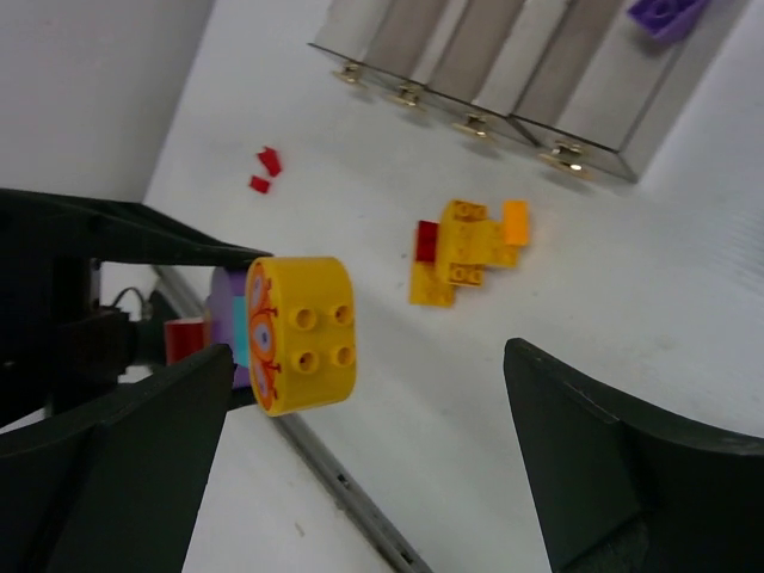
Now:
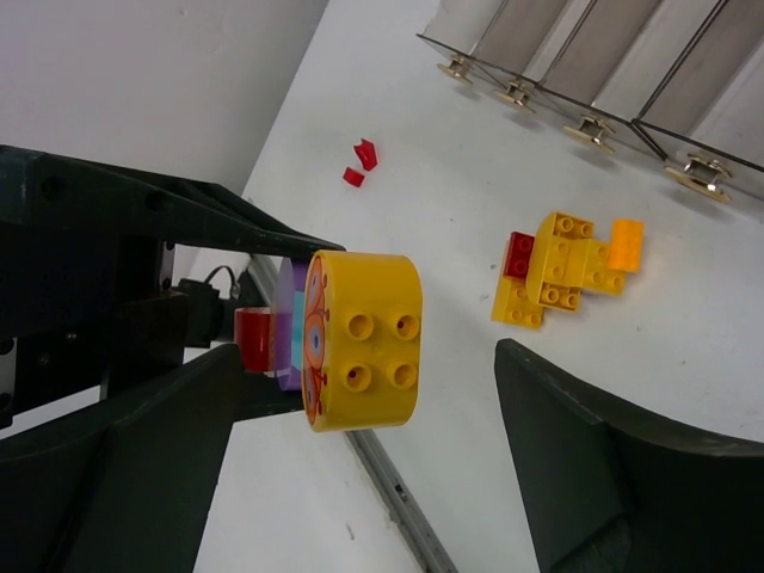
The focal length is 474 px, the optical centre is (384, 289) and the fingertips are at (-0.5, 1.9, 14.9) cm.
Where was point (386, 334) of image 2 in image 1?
[327, 323]
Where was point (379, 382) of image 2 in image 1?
[325, 364]
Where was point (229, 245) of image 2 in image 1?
[169, 260]
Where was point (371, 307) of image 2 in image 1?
[313, 302]
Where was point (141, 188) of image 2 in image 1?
[82, 213]
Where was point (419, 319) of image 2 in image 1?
[352, 308]
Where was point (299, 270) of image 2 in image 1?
[235, 278]
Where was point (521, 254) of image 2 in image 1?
[428, 240]
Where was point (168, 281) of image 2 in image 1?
[97, 301]
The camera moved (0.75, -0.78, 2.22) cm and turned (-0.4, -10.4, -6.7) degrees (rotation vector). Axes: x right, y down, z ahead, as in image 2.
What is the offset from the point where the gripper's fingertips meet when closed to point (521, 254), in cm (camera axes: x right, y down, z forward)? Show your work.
Match in image 1: (428, 240)
Lens distortion: small
Without the rotation = (428, 240) rotated by (0.4, 10.4, 6.7) degrees = (523, 246)
Disparity in y = 246 - 254 = -8 px, too small to triangulate
Depth by eye ≈ 32.6 cm
Right of the camera = (x - centre x) · depth / focal length = (521 - 384) · 32.6 / 474 = 9.4 cm
Down from the camera = (y - centre y) · depth / focal length = (254 - 289) · 32.6 / 474 = -2.4 cm
Offset = (right, down, depth) - fingertips = (9.4, -2.4, 32.6) - (-0.5, 1.9, 14.9) = (9.9, -4.3, 17.7) cm
Between the fingers? no
